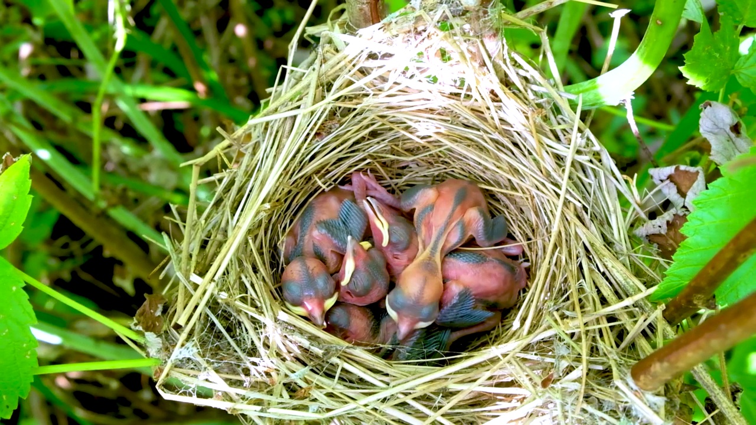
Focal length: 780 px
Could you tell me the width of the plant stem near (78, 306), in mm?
2 mm.

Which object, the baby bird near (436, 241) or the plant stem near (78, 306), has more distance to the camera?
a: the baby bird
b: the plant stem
a

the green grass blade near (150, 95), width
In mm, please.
5 mm.

